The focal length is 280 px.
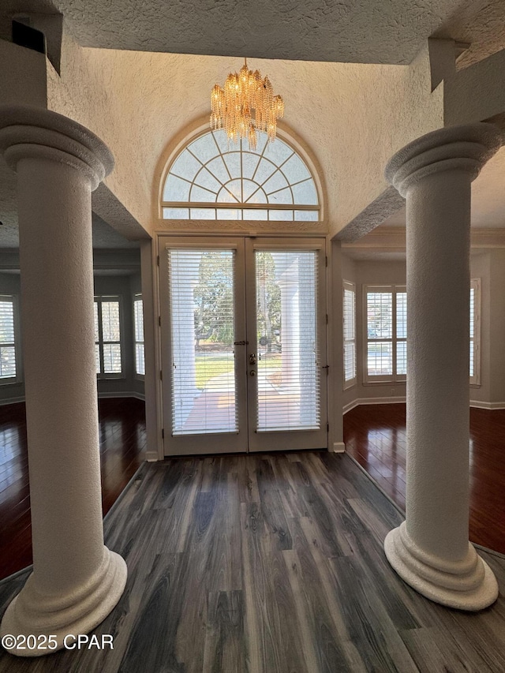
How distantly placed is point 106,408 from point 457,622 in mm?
5253

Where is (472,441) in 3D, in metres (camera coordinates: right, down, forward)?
(2.61, 1.25, 3.29)

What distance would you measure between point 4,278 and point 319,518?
6.66 meters

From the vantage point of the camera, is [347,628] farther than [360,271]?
No

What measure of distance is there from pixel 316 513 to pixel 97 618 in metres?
1.40

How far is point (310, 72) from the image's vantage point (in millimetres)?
2340

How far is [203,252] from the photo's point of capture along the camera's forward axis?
283 cm

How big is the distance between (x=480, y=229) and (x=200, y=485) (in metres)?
5.25

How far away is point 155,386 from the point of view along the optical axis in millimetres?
2820

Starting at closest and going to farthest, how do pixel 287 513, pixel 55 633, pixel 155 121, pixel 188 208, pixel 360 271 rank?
1. pixel 55 633
2. pixel 287 513
3. pixel 155 121
4. pixel 188 208
5. pixel 360 271

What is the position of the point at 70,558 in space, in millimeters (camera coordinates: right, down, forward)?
(-849, 1035, 1294)

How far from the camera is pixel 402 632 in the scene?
1229mm

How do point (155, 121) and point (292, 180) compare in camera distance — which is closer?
point (155, 121)

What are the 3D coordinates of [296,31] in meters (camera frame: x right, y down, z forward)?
(0.20, -1.42, 1.29)

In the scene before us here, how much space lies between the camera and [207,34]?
1298 millimetres

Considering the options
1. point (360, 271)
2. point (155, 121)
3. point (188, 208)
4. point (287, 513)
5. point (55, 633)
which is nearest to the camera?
point (55, 633)

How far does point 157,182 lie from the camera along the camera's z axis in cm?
277

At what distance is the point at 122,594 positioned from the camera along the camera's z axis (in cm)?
143

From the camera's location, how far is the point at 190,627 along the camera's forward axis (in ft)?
4.15

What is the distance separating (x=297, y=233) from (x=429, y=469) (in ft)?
7.60

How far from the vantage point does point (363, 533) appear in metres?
1.82

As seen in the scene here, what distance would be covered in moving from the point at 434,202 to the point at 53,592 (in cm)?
261
